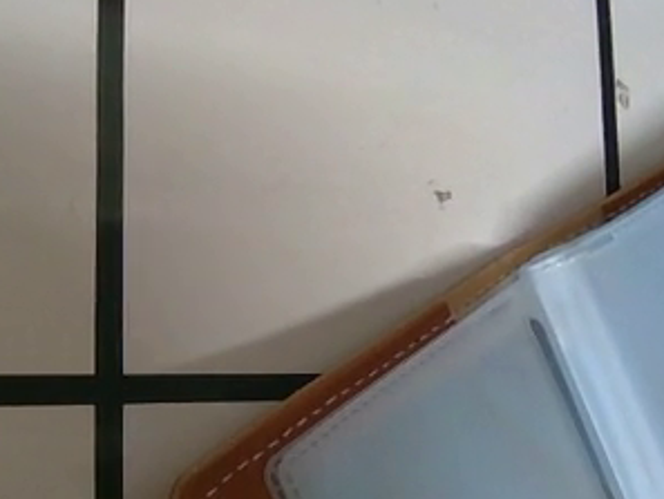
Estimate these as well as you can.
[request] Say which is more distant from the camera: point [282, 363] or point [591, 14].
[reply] point [591, 14]
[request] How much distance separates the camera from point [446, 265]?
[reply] 5.9 inches
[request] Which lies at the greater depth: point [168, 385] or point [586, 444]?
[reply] point [586, 444]
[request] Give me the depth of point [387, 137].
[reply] 5.8 inches
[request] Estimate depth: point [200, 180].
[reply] 5.0 inches
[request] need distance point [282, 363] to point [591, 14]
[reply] 3.8 inches
